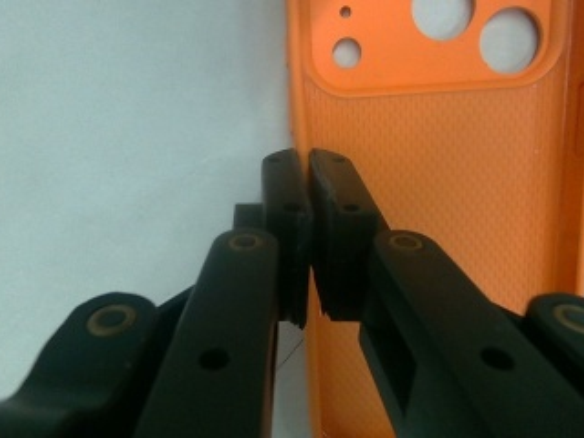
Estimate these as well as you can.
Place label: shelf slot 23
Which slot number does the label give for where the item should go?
Shelf slot 23
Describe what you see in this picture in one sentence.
My black gripper fingers are close together over the left edge of an orange phone case lying on a pale surface.
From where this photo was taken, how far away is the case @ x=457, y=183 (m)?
0.104 meters.
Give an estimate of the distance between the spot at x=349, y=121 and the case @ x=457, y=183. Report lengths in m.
0.032 meters.
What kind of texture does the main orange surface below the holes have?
It has a fine, repeating woven-looking pattern.
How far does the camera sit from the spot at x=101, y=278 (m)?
0.111 meters.
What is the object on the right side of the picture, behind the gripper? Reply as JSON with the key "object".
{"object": "phone case"}
